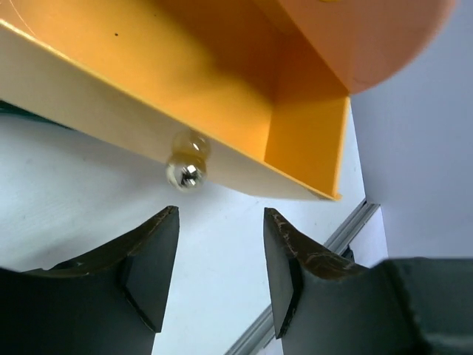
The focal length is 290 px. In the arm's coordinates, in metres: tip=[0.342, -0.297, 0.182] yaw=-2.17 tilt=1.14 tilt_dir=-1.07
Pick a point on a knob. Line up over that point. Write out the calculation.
Knob: pixel (186, 173)
Spot straight below the gripper: (99, 205)
Offset right in the picture ~ -0.008 m, ignoring height (the point only appears right of the landing spot because of the viewpoint)
Offset up in the picture ~ 0.021 m
Picture right, in the arm's axes = (cos(yaw), sin(yaw)) = (cos(-2.17), sin(-2.17)) = (-0.564, -0.826)
Picture up, in the arm's axes = (-sin(yaw), cos(yaw)) = (0.826, -0.564)
Move = offset right * picture right + offset up * picture up = -0.008 * (-0.564, -0.826) + 0.021 * (0.826, -0.564) = (0.022, -0.005) m
Target = tip + move = (0.342, -0.297) + (0.022, -0.005) = (0.364, -0.302) m
Distance to move = sqrt(0.022**2 + (-0.005)**2) = 0.023 m
Already lined up (within 0.02 m)? 0.023 >= 0.02, so no
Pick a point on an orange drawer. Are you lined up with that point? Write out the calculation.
Orange drawer: pixel (222, 89)
Spot straight below the gripper: (99, 205)
Offset right in the picture ~ 0.063 m
Offset up in the picture ~ 0.100 m
Picture right, in the arm's axes = (cos(yaw), sin(yaw)) = (cos(-2.17), sin(-2.17)) = (-0.564, -0.826)
Picture up, in the arm's axes = (-sin(yaw), cos(yaw)) = (0.826, -0.564)
Move = offset right * picture right + offset up * picture up = 0.063 * (-0.564, -0.826) + 0.100 * (0.826, -0.564) = (0.047, -0.108) m
Target = tip + move = (0.342, -0.297) + (0.047, -0.108) = (0.389, -0.405) m
Distance to move = sqrt(0.047**2 + (-0.108)**2) = 0.118 m
Lined up (within 0.02 m)? 0.118 >= 0.02, so no
